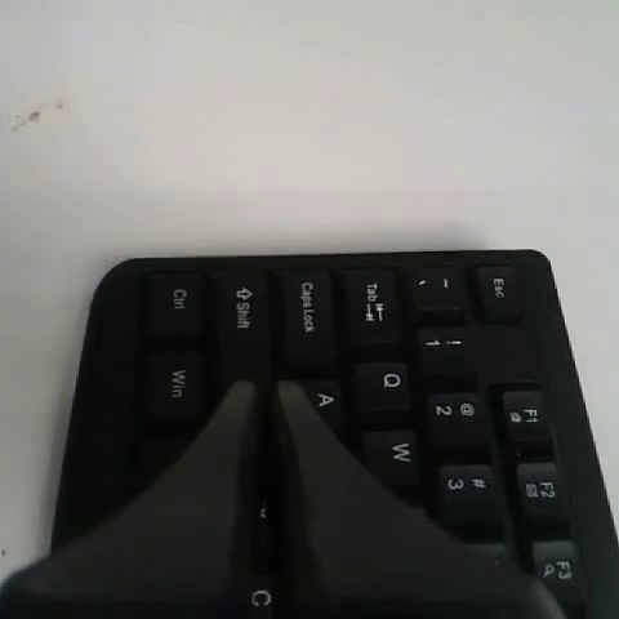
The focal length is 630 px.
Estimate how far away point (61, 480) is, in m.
0.17
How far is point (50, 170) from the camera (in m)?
0.22
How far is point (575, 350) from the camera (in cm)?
20.2
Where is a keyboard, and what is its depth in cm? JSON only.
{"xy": [431, 357], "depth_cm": 17.8}
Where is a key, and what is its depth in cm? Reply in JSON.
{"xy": [176, 303], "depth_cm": 18.2}
